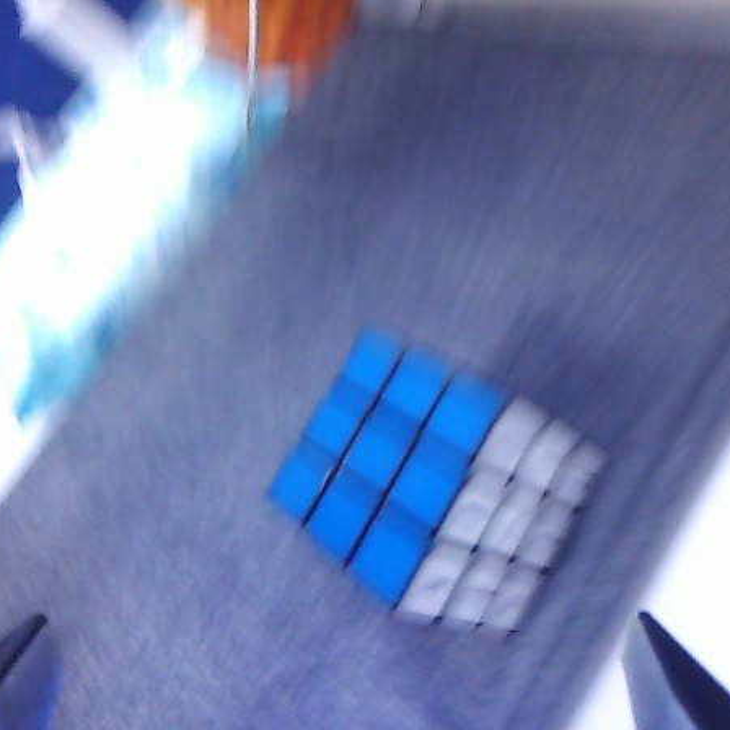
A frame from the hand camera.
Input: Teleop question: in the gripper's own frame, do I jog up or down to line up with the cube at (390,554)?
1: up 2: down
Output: 2
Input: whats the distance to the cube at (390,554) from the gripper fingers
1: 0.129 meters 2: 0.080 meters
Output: 2
